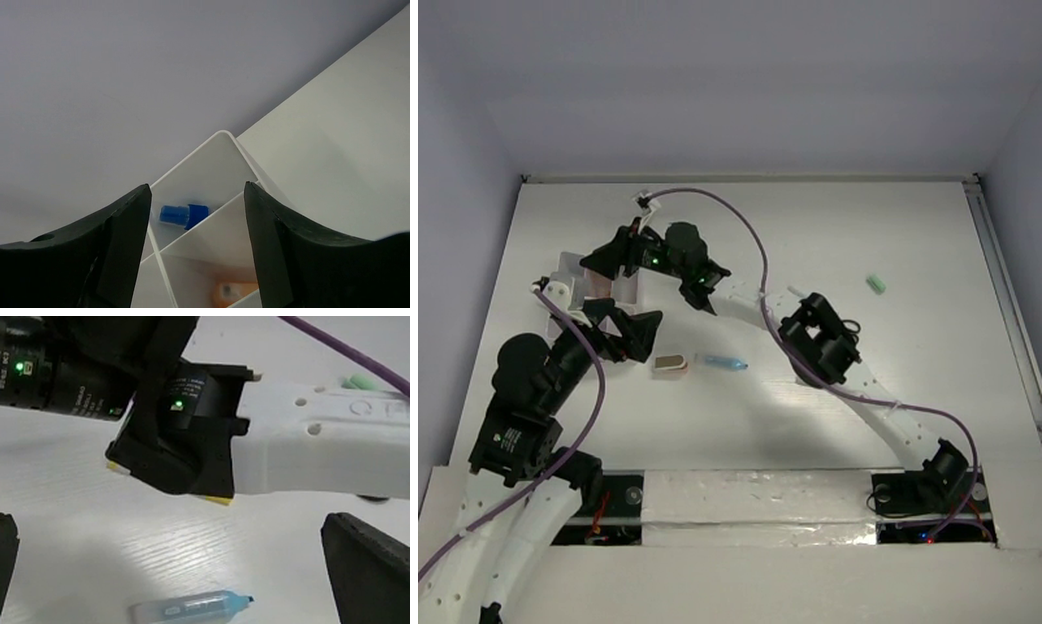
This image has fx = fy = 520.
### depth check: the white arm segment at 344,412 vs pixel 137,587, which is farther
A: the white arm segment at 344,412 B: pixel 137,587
B

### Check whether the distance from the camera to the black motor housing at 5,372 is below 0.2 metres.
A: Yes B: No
B

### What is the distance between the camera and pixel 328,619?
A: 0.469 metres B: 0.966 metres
A

